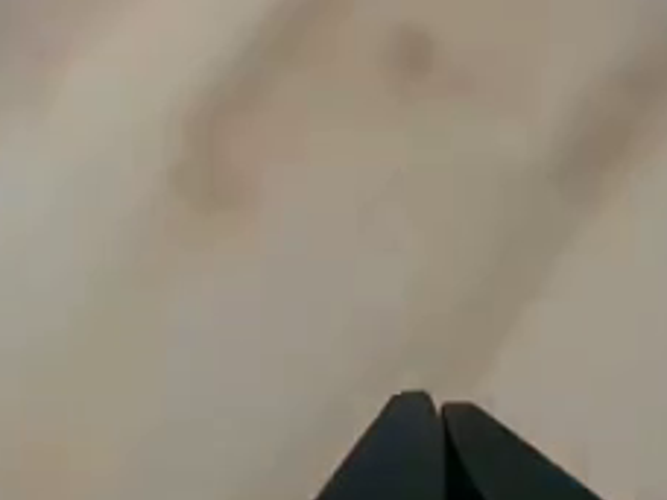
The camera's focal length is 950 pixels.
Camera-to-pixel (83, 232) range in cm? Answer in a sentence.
It's about 30.2cm away.
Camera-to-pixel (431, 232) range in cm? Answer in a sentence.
It's about 28.7cm away.
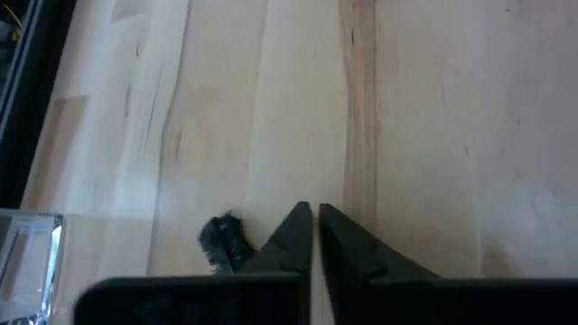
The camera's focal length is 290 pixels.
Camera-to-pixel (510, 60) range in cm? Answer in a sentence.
It's about 8.4cm away.
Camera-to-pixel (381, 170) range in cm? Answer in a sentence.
It's about 9.4cm away.
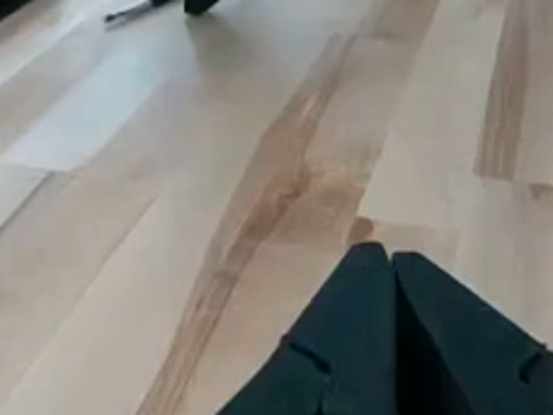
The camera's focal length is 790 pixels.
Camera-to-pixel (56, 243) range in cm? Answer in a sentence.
It's about 33.0cm away.
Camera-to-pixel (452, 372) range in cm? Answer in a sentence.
It's about 7.2cm away.
